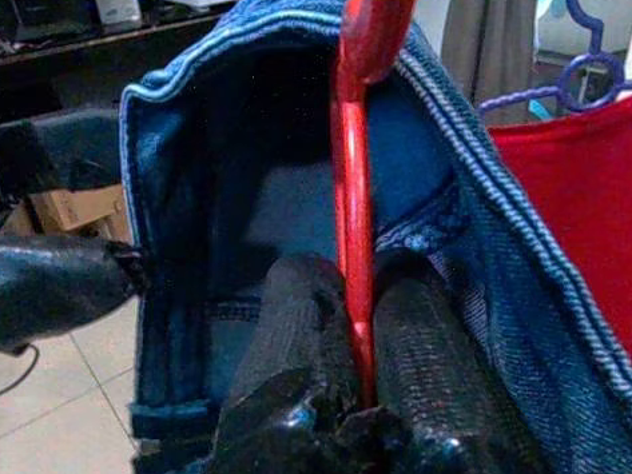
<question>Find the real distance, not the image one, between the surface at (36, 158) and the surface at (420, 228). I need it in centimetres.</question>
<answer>13.6 cm</answer>
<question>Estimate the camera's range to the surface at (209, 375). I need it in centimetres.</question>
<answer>15.9 cm</answer>
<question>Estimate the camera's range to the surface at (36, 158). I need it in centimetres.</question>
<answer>18.0 cm</answer>
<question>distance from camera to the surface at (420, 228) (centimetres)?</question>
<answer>11.0 cm</answer>
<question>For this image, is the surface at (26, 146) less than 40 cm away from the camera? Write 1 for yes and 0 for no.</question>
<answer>1</answer>
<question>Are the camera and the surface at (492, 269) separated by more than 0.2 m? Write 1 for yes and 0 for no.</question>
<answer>0</answer>
